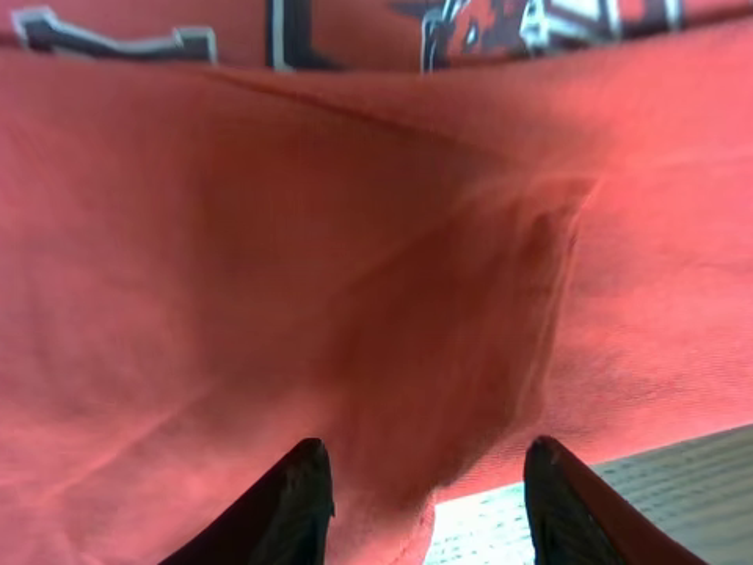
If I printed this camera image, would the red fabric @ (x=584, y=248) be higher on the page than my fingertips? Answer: yes
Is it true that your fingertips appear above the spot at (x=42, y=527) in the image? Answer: yes
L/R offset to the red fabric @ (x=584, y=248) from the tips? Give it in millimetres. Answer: right by 41
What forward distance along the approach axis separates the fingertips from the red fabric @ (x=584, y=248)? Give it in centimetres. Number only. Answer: 5.2
